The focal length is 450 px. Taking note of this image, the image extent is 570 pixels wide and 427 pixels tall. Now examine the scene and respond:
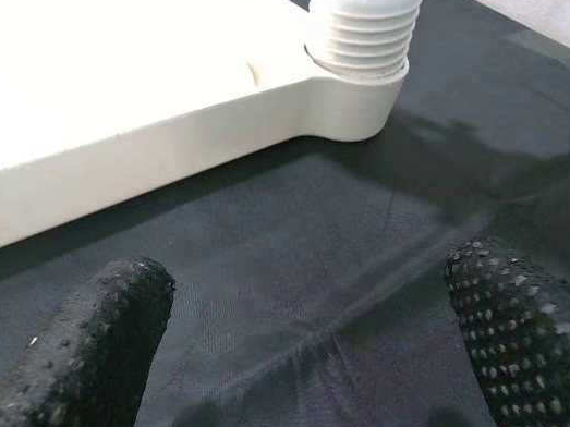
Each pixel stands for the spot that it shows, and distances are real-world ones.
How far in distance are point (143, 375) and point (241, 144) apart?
0.146 metres

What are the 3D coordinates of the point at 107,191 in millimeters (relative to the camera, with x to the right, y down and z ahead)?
(-73, -9, 181)

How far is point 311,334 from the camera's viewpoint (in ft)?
0.522

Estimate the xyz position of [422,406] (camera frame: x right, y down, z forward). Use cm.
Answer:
(4.5, 6.4, 14.4)

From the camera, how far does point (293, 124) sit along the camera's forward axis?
22.7cm

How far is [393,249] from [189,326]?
93 mm

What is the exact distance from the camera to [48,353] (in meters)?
0.060

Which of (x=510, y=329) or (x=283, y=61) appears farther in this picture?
(x=283, y=61)

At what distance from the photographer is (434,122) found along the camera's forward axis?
0.875 ft

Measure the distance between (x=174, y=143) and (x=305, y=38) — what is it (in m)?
0.081

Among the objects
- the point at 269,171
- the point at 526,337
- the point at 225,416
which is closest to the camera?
the point at 526,337

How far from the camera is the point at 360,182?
0.726ft

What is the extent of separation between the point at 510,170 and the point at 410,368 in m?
0.141

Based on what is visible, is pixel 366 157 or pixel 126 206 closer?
pixel 126 206

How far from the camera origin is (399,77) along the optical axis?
223 millimetres

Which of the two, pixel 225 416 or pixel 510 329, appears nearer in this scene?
pixel 510 329

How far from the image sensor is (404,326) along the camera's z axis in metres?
0.166

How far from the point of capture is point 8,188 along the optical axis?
0.153m

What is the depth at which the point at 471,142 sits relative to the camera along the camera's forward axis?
0.842 feet

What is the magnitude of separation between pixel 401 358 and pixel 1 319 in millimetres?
140

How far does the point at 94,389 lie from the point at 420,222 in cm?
17.1

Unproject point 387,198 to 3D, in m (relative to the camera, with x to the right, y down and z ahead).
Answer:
(0.049, -0.007, 0.215)

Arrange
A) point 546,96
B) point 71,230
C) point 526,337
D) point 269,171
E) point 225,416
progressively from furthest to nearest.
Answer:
1. point 546,96
2. point 269,171
3. point 71,230
4. point 225,416
5. point 526,337
